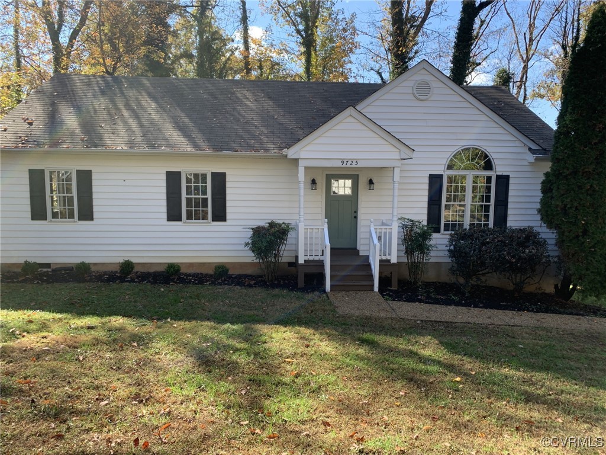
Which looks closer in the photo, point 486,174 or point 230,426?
point 230,426

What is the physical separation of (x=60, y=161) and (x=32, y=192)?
1.03 meters

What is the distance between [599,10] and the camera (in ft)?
25.2

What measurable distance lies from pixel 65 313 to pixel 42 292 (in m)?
1.85

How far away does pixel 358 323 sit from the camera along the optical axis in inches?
252

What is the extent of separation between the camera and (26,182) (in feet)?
30.2

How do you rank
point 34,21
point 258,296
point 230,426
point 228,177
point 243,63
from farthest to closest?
point 243,63
point 34,21
point 228,177
point 258,296
point 230,426

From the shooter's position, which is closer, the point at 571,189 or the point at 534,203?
the point at 571,189

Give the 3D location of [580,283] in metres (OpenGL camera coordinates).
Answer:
(6.05, -1.22, -8.11)

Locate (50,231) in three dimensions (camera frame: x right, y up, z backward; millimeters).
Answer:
(-6387, -112, -9398)

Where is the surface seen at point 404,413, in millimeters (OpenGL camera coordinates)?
(1009, -1850, -3691)

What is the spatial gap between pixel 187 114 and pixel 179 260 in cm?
425

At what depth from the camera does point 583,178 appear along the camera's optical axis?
796cm

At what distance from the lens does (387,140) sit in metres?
8.69

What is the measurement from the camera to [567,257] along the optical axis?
826 cm

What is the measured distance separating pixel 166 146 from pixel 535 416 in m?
8.89

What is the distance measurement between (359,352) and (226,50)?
81.5ft

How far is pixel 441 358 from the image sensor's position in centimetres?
504

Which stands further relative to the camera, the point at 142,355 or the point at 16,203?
the point at 16,203

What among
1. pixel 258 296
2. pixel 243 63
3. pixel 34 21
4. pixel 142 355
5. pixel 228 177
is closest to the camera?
pixel 142 355

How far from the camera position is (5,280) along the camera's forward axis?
8.60 metres

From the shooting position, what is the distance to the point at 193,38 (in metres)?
25.3

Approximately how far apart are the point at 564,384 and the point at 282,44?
24755 millimetres
